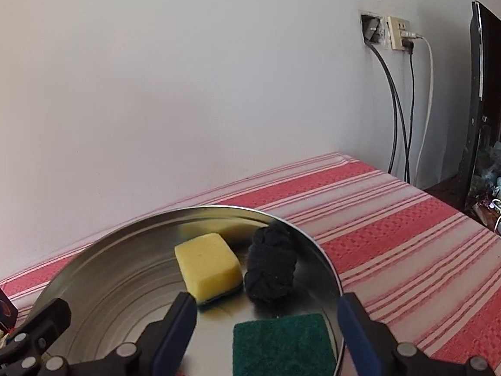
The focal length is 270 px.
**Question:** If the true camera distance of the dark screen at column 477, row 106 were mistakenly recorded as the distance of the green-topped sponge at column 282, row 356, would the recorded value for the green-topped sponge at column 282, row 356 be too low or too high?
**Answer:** Too high.

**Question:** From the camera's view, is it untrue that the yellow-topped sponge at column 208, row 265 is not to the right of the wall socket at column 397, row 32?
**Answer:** No.

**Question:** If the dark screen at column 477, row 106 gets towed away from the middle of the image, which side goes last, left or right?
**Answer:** Left.

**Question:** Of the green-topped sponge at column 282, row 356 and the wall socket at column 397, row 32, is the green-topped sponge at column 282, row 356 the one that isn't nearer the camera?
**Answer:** No.

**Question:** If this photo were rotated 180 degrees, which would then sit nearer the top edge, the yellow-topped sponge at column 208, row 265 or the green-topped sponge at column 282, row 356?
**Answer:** The green-topped sponge.

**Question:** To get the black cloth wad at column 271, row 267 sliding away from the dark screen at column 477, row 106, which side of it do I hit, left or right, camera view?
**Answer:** Right.

